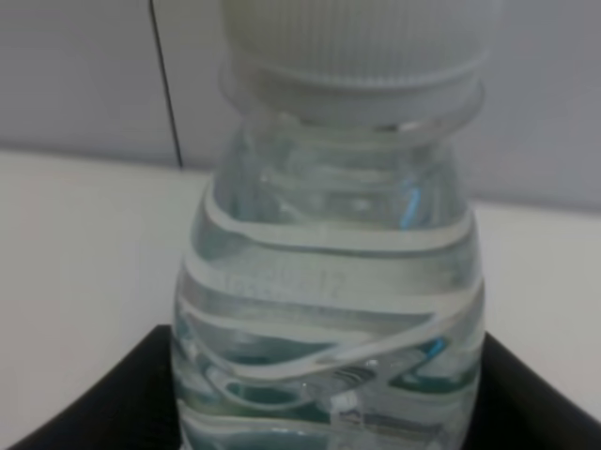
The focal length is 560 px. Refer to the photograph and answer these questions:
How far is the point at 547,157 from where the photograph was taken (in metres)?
0.35

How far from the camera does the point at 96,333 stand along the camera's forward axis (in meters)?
0.30

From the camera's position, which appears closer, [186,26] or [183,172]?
[186,26]

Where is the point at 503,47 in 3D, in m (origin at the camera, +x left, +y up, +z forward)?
(-0.111, 0.098, 0.309)

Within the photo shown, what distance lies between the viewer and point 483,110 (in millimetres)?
338

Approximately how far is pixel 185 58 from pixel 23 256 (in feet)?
0.52

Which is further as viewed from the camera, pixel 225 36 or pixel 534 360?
pixel 225 36

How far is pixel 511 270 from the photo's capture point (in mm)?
328

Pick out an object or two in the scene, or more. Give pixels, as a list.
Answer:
- bottle (328, 281)

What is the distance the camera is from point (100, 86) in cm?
37.2

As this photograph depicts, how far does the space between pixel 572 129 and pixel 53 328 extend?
0.31 metres

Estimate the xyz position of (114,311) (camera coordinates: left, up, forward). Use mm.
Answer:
(101, -46, 312)

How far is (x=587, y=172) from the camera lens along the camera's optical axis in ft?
1.15

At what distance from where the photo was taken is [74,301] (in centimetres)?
32.0

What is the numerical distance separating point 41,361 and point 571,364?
260mm

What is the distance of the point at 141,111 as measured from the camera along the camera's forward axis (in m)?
0.38

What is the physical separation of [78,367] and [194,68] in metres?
0.18

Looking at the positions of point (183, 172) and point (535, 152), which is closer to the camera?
point (535, 152)
